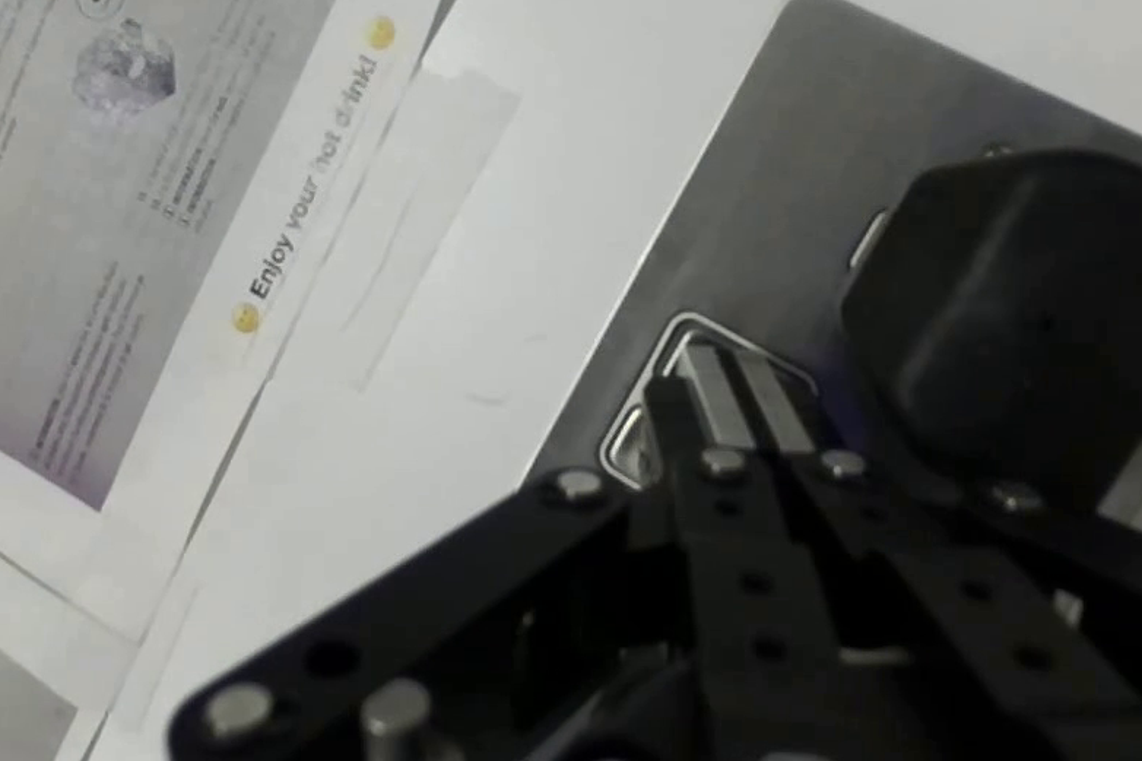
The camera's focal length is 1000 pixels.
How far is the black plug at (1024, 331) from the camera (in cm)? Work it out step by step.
True span ≈ 4.8 cm
Edge pixels: (951, 474), (1115, 157)
Apparent span = √((1115 − 951)² + (474 − 157)²) = 357 px
Depth = focal length × true span / apparent span = 1000 × 4.8 / 357 = 13.4 cm
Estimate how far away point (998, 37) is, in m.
0.161
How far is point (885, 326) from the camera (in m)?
0.148
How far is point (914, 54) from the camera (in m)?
0.164
